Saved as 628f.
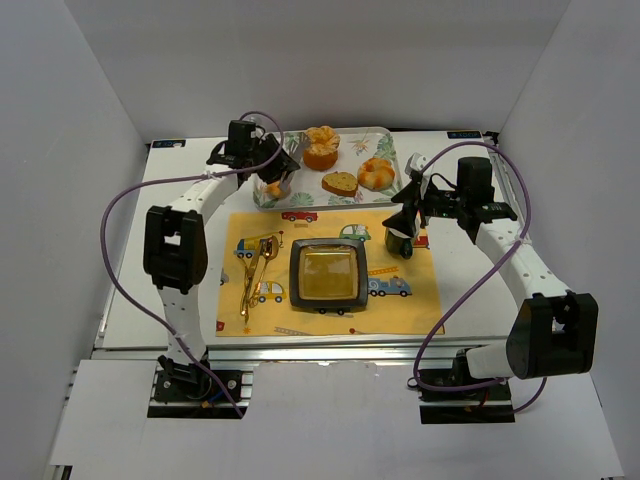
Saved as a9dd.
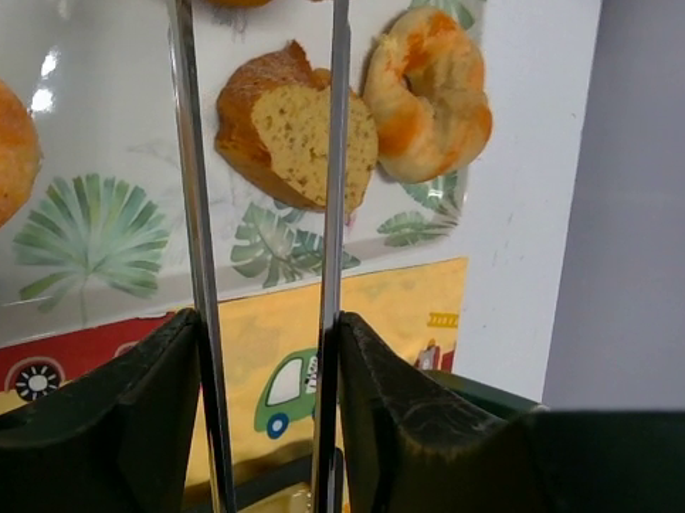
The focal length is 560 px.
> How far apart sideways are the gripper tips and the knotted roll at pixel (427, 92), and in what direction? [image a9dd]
Right: 9 cm
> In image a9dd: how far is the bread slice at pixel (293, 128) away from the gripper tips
16 cm
